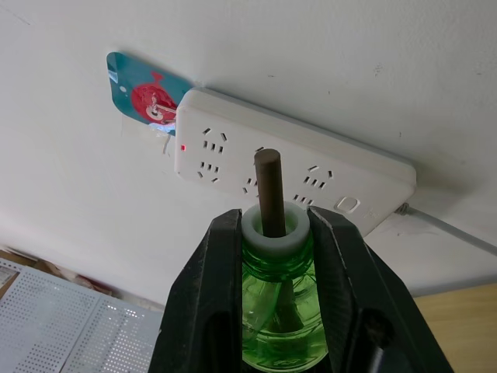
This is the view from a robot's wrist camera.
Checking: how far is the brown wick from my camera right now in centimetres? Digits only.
8.2
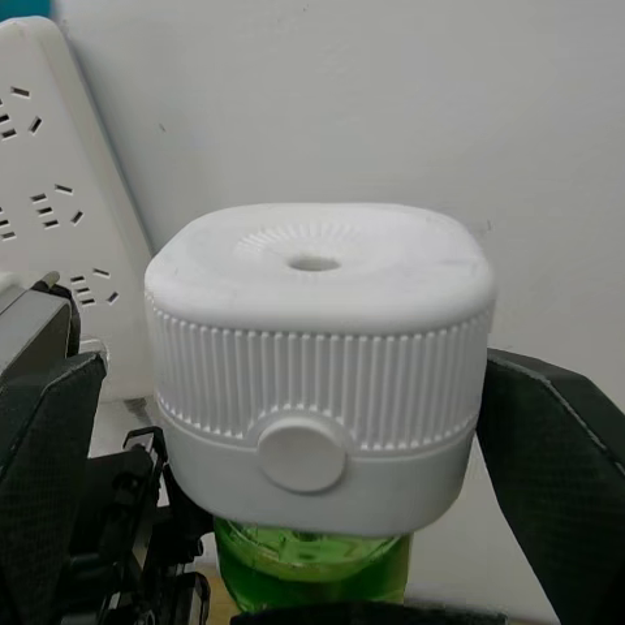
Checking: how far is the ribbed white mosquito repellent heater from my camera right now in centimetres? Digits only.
6.8
